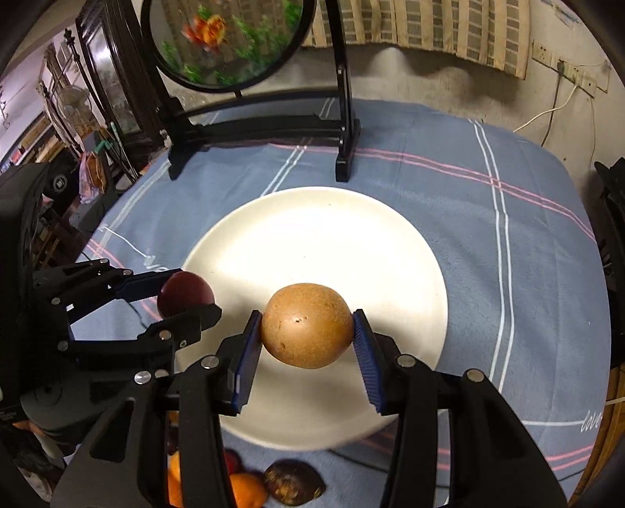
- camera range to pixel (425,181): 11 inches.
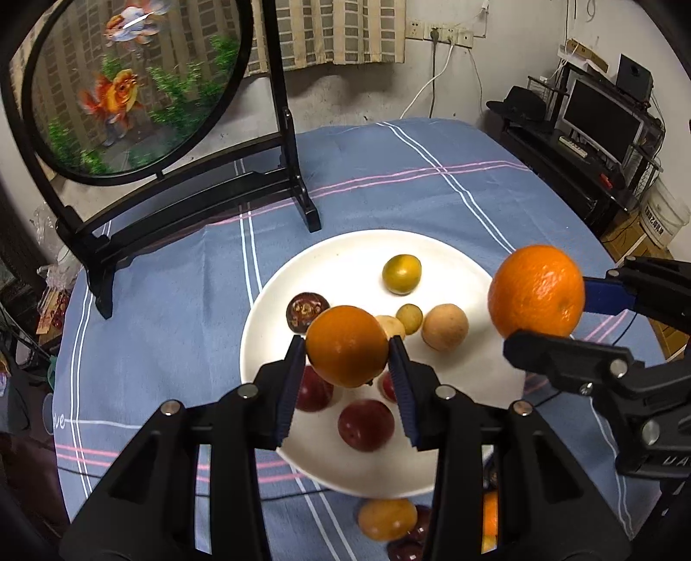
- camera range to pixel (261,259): 12 inches.
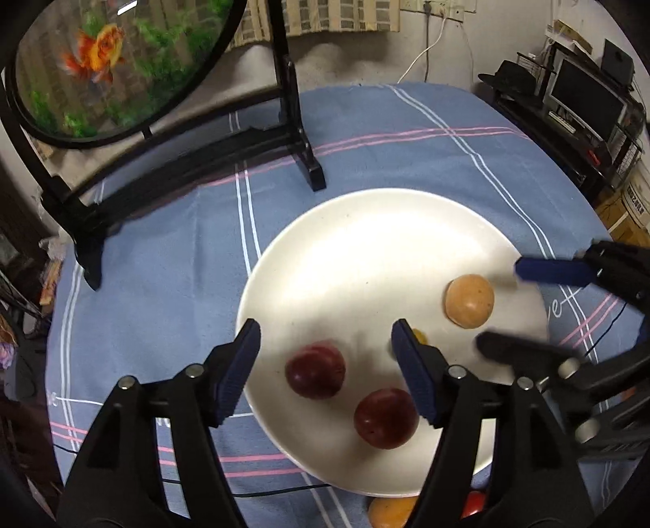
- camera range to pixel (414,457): 5 inches.
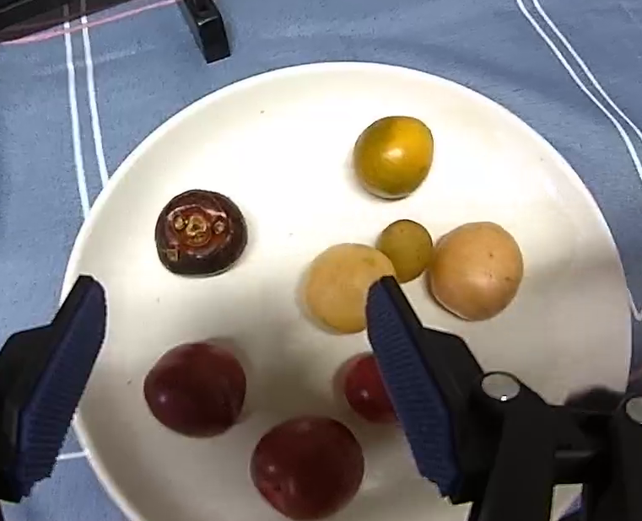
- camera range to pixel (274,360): 9 inches.
